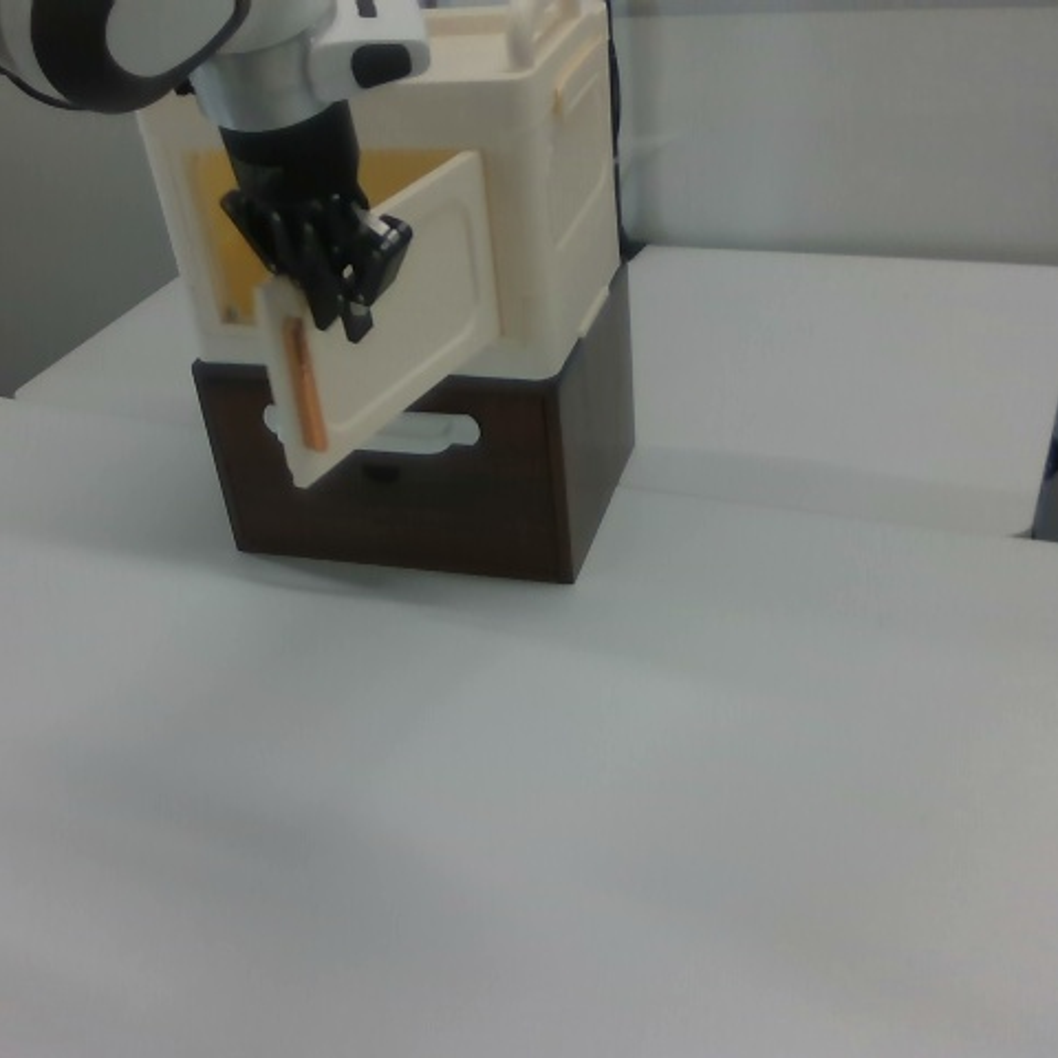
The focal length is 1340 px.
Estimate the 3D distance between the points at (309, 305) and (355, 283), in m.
0.05
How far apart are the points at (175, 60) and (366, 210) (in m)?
0.19
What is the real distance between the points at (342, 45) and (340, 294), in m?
0.18
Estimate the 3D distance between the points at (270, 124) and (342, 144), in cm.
5.4
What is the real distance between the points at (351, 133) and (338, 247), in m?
0.07
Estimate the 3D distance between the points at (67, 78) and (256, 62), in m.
0.11
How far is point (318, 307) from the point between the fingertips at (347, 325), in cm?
2.4
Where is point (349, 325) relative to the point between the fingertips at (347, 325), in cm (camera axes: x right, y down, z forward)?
0.3, 0.4, -2.5
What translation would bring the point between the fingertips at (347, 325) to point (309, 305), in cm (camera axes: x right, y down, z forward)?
-2.4, -1.1, -1.4
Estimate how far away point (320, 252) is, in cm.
80.7
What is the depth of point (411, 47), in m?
0.71
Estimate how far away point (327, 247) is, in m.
0.80
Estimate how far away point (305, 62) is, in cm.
69.5
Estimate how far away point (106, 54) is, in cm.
60.1
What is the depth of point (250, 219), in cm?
84.0
